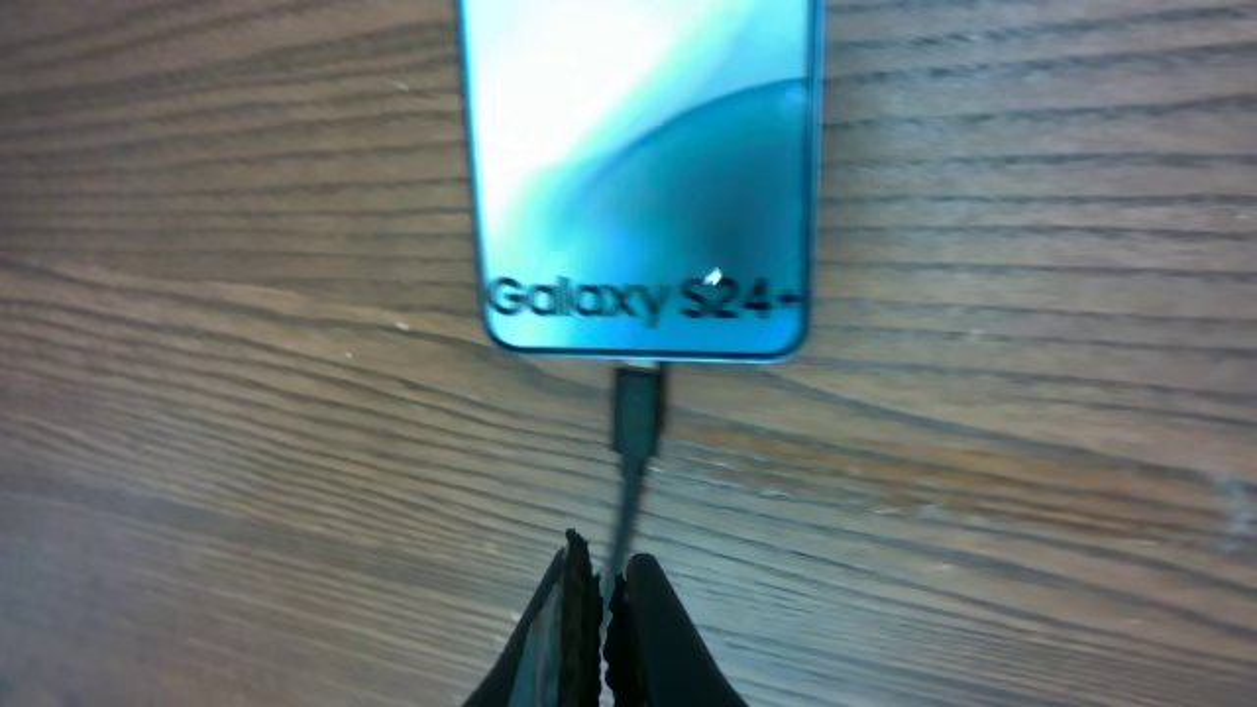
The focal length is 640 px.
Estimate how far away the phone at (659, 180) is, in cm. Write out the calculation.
True span ~ 7.4 cm
Edges: (472, 180), (816, 180)
Span in pixels = 816 - 472 = 344 px
Distance = focal length * true span / span in pixels = 640 * 7.4 / 344 = 13.8 cm
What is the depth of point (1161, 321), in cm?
12.8
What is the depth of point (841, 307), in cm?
14.1
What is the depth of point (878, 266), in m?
0.137
